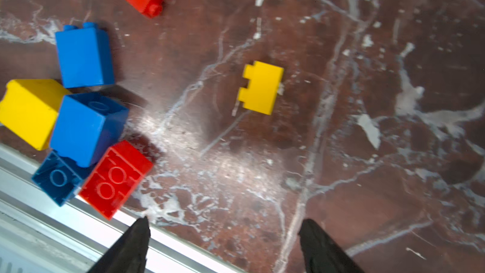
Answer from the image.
Is the small yellow plastic brick at pixel 29,106 narrow enough to fit in the gripper, which opens to 20 millimeters? Yes or no? no
In screen terms, is the small yellow plastic brick at pixel 29,106 up or down from the blue lego at pixel 83,48? down
Right or left: which way would the blue lego at pixel 83,48 need to move to be horizontally centred in the frame? right
Which way must the small yellow plastic brick at pixel 29,106 move to be centred horizontally in the photo, right or left? right
